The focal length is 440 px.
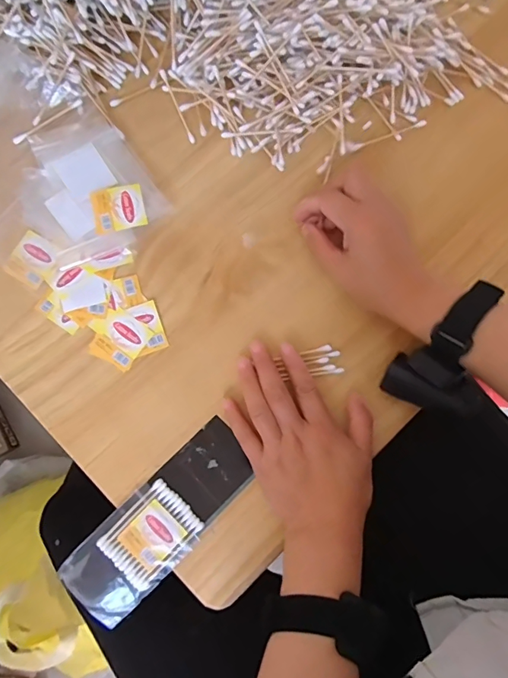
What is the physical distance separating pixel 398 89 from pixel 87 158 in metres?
0.286

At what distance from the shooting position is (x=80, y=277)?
0.384 metres

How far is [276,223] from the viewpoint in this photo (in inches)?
15.45

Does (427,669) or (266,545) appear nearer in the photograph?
(427,669)

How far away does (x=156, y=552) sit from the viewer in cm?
35.5

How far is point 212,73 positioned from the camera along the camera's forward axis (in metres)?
0.388

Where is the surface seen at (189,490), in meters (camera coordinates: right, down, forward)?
(-0.054, 0.126, 0.365)

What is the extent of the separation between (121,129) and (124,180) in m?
0.057

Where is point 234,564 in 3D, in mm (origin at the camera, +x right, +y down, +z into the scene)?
(-16, 186, 362)

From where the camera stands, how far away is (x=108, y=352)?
37.9 cm

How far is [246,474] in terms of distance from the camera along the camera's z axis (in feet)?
1.204

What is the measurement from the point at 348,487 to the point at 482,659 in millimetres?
137

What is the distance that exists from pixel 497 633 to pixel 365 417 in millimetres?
166

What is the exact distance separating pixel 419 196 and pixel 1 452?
81.4 cm

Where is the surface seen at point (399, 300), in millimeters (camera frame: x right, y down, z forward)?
(114, -30, 343)

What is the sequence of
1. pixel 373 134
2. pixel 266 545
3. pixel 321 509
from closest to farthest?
pixel 321 509 → pixel 266 545 → pixel 373 134

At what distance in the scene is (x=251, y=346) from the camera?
0.373 m

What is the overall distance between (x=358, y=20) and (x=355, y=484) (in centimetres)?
38.6

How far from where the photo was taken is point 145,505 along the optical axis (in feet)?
1.179

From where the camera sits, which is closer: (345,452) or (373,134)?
(345,452)

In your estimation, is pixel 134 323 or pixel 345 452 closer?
pixel 345 452

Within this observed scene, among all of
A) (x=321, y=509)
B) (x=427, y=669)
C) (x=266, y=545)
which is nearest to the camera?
(x=427, y=669)

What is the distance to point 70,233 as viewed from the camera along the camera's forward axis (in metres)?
0.375
